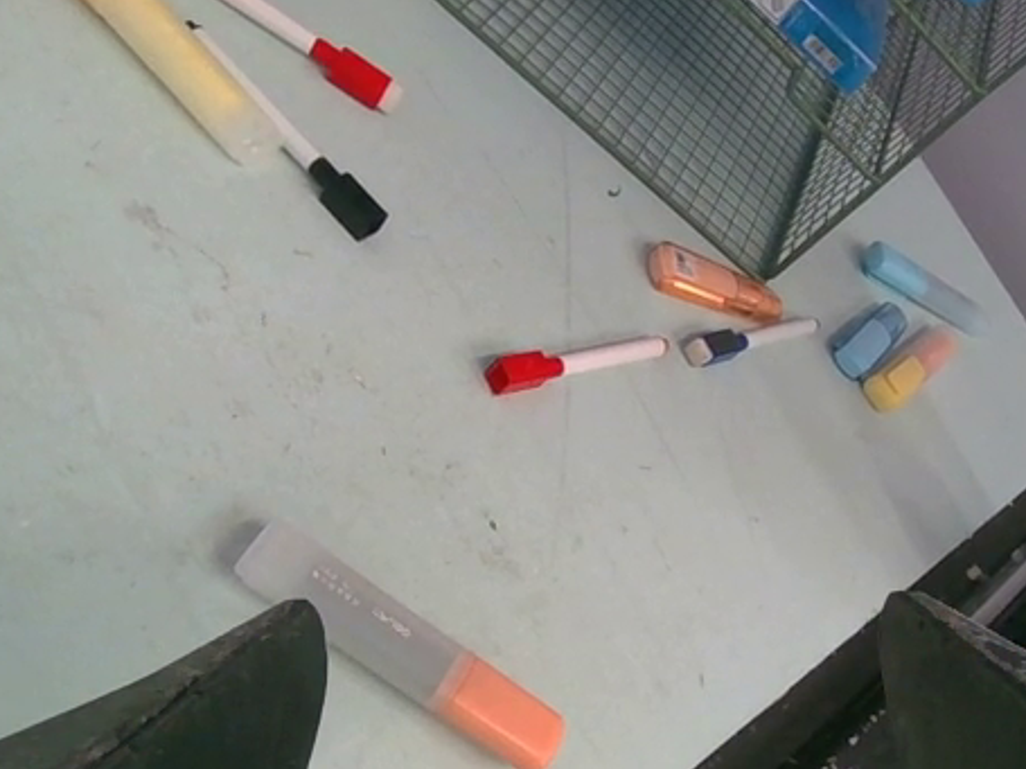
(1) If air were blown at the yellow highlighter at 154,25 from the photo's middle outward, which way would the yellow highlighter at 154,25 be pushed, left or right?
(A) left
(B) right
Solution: (A)
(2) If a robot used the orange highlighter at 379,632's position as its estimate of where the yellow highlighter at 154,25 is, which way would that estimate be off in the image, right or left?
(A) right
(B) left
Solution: (A)
